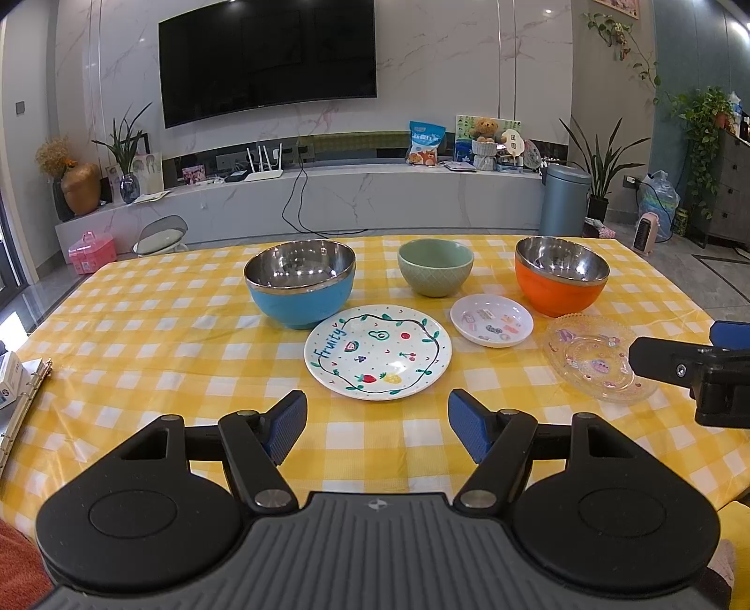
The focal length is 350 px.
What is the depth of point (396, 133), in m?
1.785
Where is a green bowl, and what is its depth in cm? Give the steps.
Pixel: (425, 274)
Edges: (399, 267), (471, 267)
Apparent size = 471 - 399 = 72 px
Physical size ≈ 9.0 cm
Distance from the camera = focal length * physical size / apparent size = 350 * 9.0 / 72 = 43.8 cm
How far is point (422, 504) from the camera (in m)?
0.058
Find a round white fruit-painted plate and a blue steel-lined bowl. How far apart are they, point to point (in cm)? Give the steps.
Round white fruit-painted plate: pixel (371, 352), depth ≈ 35.9 cm
Blue steel-lined bowl: pixel (298, 270), depth ≈ 42.8 cm
Difference in the image plane ≈ 13.1 cm
Depth difference = 42.8 - 35.9 = 6.9 cm
Distance = sqrt(difference in the image plane^2 + depth difference^2) = sqrt(13.1^2 + 6.9^2) = 14.8 cm
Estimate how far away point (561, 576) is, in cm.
3.6
